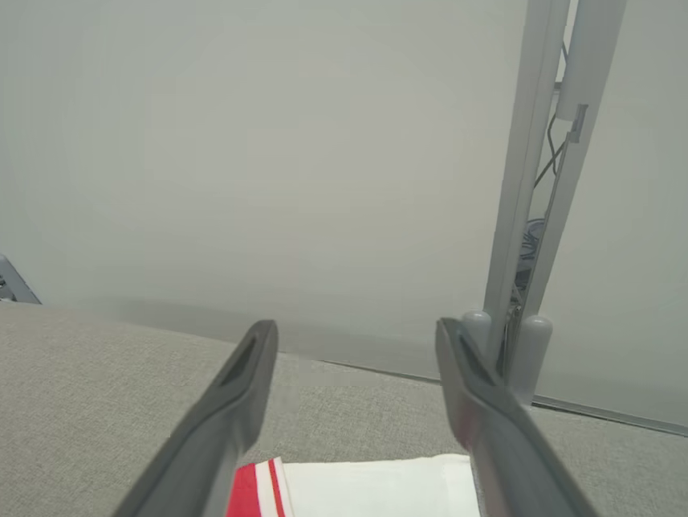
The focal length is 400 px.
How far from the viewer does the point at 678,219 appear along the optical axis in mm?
380

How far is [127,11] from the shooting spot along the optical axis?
43.2cm

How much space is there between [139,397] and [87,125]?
1.349 feet

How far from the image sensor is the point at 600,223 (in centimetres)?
41.1

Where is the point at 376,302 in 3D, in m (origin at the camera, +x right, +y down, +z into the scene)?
(0.047, 0.064, 0.566)

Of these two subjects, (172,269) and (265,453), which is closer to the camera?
(265,453)

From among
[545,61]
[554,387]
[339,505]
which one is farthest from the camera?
[554,387]

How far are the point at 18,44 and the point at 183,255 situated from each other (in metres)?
0.340

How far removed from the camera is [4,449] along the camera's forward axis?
0.901ft

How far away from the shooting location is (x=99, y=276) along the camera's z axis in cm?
73.0

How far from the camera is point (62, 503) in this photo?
24.1 cm

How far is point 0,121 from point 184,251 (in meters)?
0.326

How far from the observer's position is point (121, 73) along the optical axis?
1.573 feet

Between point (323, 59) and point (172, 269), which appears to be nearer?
point (323, 59)

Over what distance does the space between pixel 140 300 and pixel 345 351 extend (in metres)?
0.392

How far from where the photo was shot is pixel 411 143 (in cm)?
42.5

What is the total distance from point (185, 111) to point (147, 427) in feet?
1.187

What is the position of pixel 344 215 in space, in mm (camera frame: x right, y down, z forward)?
(1, -53, 500)

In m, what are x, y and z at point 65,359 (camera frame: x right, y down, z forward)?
(-0.253, 0.092, 0.358)

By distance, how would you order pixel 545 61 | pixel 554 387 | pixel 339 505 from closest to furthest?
1. pixel 339 505
2. pixel 545 61
3. pixel 554 387

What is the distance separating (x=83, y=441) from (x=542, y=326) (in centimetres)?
49.8

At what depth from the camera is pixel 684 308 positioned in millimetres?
425

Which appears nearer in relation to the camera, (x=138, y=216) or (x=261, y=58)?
(x=261, y=58)
